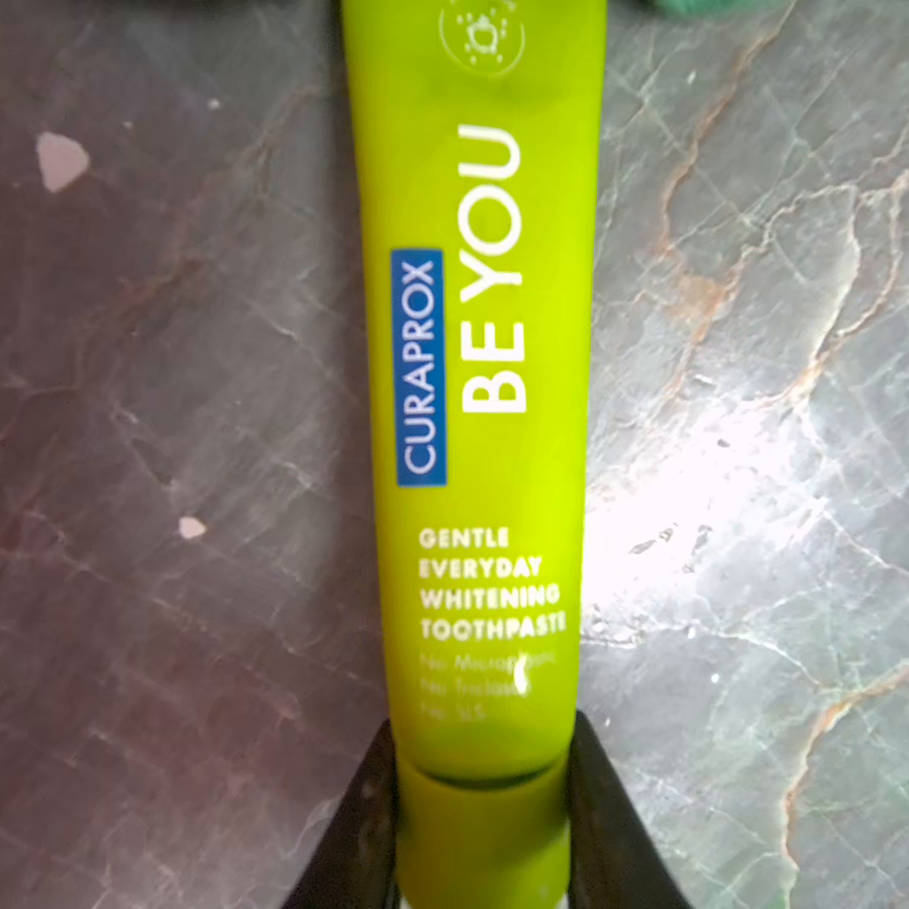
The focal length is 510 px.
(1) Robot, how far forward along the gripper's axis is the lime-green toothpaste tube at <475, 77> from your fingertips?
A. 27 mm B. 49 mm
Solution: A. 27 mm
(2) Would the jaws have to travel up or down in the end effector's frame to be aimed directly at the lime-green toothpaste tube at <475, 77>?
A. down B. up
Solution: B. up
